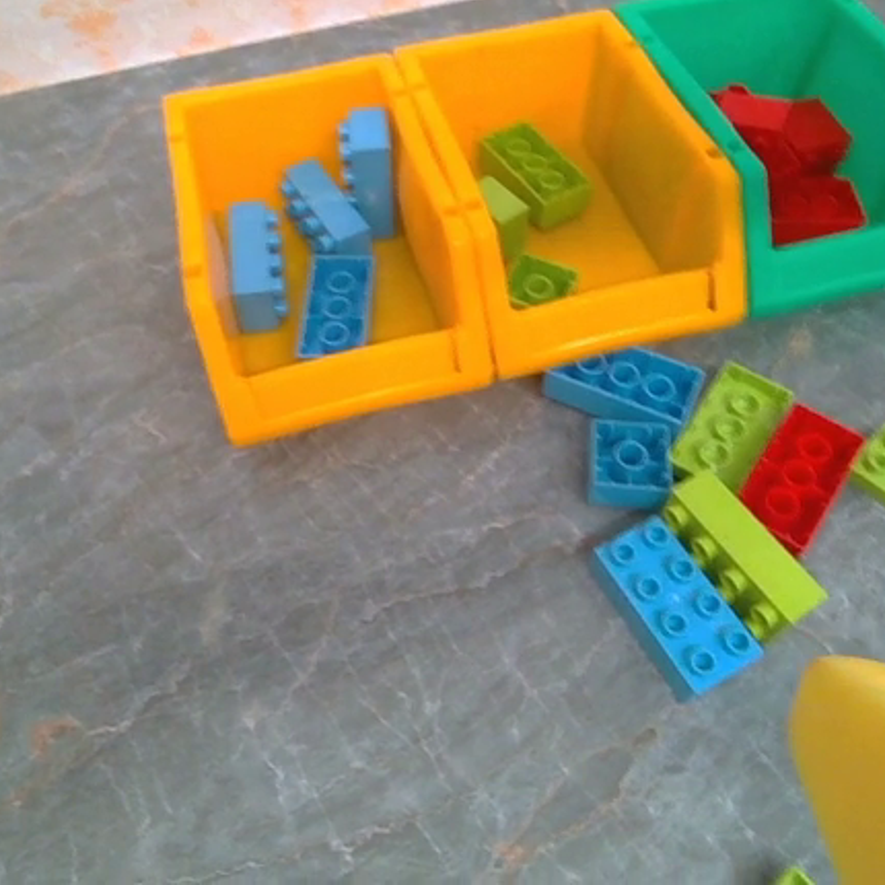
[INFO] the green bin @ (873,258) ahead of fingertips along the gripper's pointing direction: 29.6 centimetres
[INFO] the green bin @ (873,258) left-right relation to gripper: Right
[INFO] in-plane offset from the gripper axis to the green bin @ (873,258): Right 22.3 centimetres, then down 3.4 centimetres
